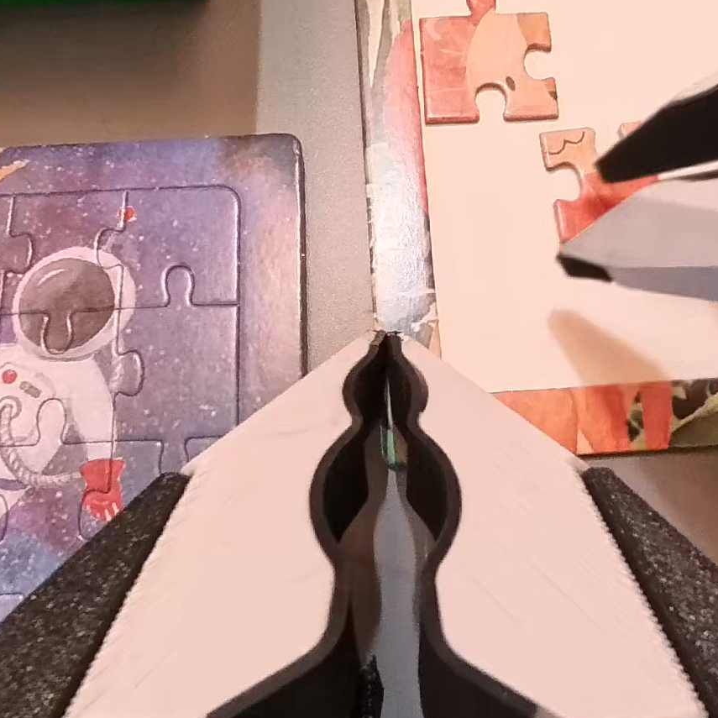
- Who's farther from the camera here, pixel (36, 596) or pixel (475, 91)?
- Pixel (475, 91).
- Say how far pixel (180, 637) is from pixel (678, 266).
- 0.098 m.
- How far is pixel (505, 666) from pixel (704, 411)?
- 0.105 m.
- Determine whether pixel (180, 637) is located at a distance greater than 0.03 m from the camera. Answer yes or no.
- Yes.
